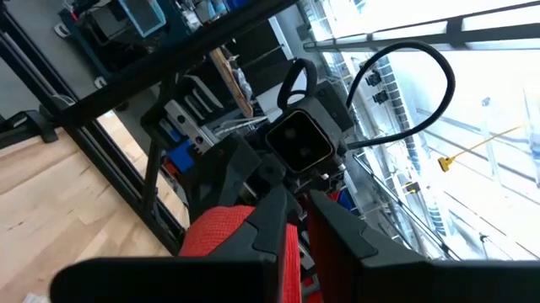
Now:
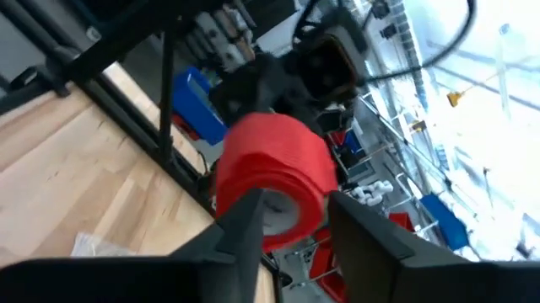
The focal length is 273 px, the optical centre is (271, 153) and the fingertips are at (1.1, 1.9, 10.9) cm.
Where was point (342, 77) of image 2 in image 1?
[319, 148]
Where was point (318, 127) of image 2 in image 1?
[303, 194]
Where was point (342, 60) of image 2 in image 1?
[316, 132]
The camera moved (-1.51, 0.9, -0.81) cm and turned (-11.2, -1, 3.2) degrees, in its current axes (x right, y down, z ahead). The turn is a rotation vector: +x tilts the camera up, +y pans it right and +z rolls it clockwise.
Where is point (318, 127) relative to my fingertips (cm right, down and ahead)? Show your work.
In image 1: (303, 194)
Lens distortion: small
Corrected for the turn = (303, 194) rotated by (11.2, 1, -3.2) degrees = (308, 138)
Shift in y = 138 - 127 = 11 px
Pixels from centre = 138 - 153 = -15 px
Depth = (focal length * move down - pixels from centre * move ahead) / shift = (273 * 0.9 - (-15) * (-0.81)) / 11 = (245.7 - 12.15) / 11 = 233.55 / 11 = 21.2 cm
Right of the camera = (x - centre x) * depth / focal length = (318 - 271) * 21.2 / 273 = 3.6 cm
Down from the camera = (y - centre y) * depth / focal length = (127 - 153) * 21.2 / 273 = -2.0 cm
Offset = (right, down, depth) - fingertips = (3.6, -2.0, 21.2) - (1.1, 1.9, 10.9) = (2.5, -3.9, 10.3) cm
Between the fingers? no
